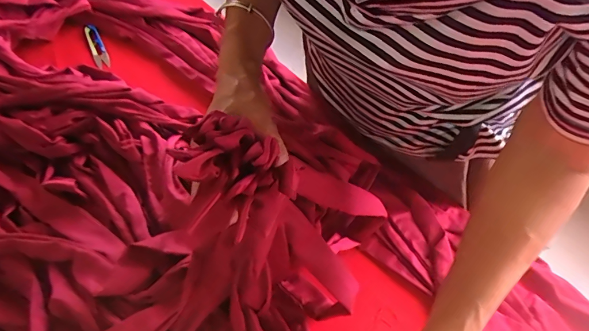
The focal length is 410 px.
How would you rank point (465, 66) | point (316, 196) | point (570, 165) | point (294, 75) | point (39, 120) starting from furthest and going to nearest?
point (294, 75), point (39, 120), point (316, 196), point (570, 165), point (465, 66)

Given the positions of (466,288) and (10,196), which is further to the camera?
(10,196)

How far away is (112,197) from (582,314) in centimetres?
57.1

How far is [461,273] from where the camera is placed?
0.355m

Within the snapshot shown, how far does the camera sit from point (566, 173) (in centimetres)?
32.1

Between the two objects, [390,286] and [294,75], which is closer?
[390,286]

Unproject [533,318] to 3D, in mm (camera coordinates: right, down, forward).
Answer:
(271, 174, 461)

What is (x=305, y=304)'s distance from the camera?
1.548 ft

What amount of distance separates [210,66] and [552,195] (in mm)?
533

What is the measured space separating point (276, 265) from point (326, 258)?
0.060 meters

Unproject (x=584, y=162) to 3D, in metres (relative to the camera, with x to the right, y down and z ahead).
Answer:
(0.225, -0.002, 0.315)

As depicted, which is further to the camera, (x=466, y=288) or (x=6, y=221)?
(x=6, y=221)

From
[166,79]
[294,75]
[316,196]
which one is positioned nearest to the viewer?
[316,196]

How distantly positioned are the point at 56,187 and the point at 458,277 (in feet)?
1.494

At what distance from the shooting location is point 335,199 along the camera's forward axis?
40.5 centimetres

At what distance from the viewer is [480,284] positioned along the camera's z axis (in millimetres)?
337

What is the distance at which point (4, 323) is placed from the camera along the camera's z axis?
0.437 meters

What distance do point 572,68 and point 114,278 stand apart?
1.406ft

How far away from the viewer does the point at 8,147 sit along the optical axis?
524 mm

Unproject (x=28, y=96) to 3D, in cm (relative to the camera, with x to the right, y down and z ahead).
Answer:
(-35.8, -9.2, 54.7)

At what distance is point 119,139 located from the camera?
0.514m

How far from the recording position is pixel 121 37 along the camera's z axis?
71.2 cm

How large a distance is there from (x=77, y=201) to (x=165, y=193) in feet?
0.330
